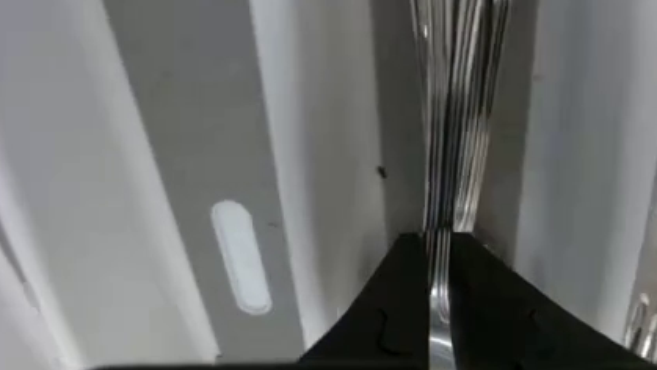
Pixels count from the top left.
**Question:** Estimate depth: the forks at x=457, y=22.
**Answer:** 9.8 cm.

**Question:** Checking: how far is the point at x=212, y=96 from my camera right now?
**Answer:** 12.1 cm.

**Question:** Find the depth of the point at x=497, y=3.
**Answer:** 9.5 cm.

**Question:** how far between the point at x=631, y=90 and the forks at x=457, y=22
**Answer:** 3.5 cm.

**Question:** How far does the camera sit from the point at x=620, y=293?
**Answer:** 9.7 cm.

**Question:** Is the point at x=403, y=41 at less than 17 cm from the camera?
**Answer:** Yes.

